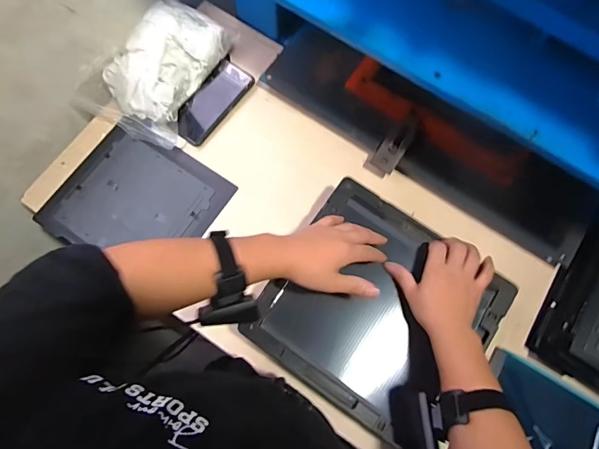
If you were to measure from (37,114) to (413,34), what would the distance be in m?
0.554

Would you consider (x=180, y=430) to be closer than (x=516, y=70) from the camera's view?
Yes

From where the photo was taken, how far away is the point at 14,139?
608 millimetres

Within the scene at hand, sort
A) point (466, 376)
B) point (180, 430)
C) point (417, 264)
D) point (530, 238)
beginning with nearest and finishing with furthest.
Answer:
point (180, 430)
point (466, 376)
point (417, 264)
point (530, 238)

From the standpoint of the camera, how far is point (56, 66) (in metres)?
0.596

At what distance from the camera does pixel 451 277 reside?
0.519m

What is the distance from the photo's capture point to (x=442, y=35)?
49.0cm

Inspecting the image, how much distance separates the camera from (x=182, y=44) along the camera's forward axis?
25.56 inches

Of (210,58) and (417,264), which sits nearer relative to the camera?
(417,264)

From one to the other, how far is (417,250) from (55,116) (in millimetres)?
597

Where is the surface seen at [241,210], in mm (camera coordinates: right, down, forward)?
(-93, -23, 655)

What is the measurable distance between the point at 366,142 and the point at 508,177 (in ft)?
0.734

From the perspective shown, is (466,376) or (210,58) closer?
(466,376)

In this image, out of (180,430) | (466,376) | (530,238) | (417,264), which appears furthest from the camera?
(530,238)

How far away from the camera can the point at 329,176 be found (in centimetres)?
67.1

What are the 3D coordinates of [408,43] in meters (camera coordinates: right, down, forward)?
(0.131, -0.217, 0.486)

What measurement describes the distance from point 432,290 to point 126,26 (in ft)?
2.018

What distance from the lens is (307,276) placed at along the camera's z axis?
1.496ft

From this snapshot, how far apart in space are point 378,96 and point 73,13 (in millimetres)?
462

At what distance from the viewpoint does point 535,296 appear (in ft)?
2.081

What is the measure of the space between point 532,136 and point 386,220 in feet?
0.685

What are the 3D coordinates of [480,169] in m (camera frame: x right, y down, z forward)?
(0.284, -0.087, 0.637)

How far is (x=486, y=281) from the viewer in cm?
52.4
